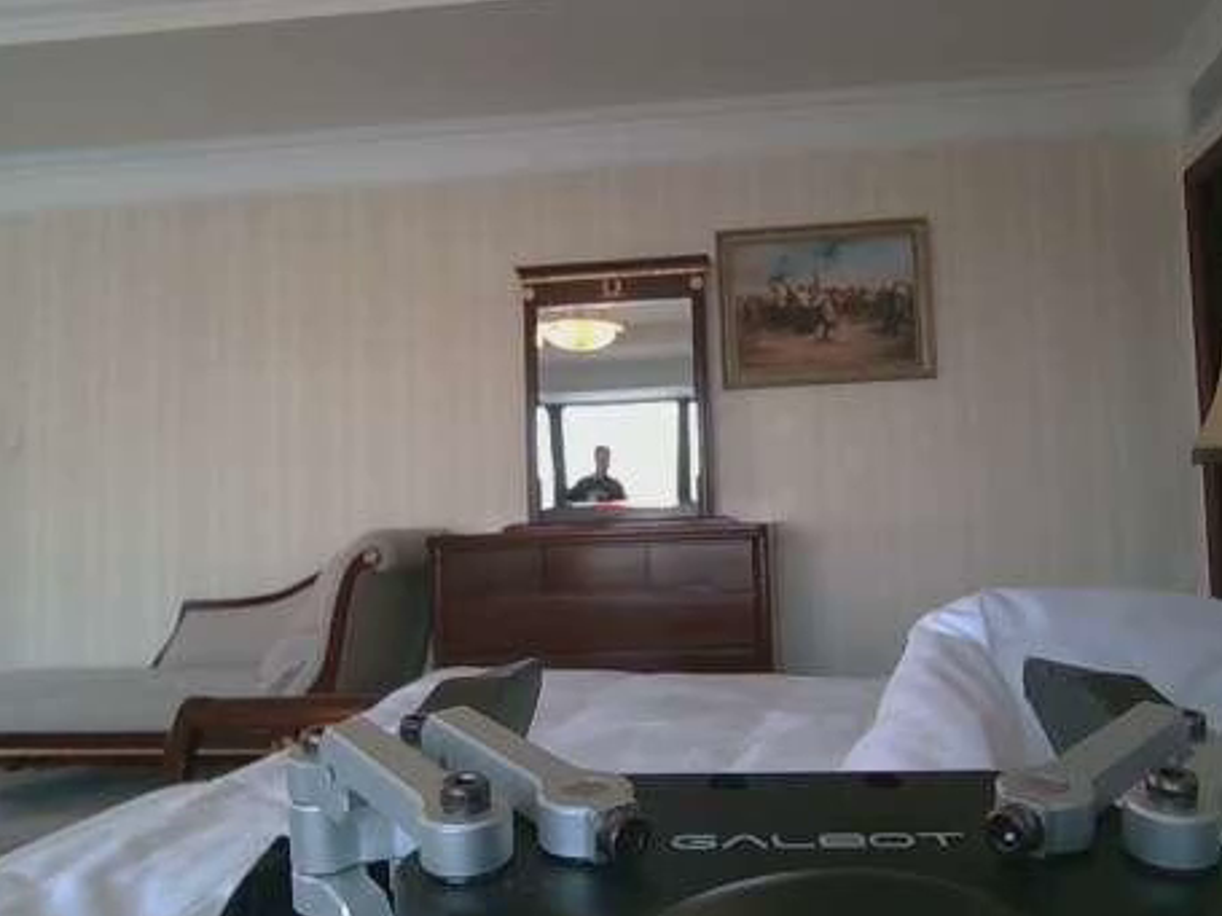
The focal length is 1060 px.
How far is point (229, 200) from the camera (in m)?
4.179
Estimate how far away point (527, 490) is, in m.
3.970
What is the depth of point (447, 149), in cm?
410.2
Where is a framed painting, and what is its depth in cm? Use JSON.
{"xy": [825, 304], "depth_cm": 390.5}
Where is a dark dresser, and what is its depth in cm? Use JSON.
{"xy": [635, 592], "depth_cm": 345.5}
